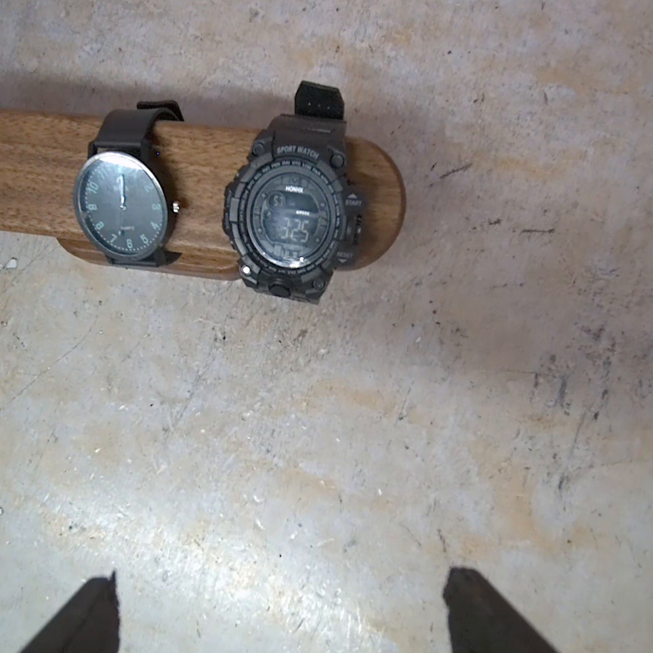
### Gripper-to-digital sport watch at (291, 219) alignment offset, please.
4 mm right, 54 mm up

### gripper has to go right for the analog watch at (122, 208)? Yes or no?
No

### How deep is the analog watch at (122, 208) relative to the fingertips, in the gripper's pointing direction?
127 mm

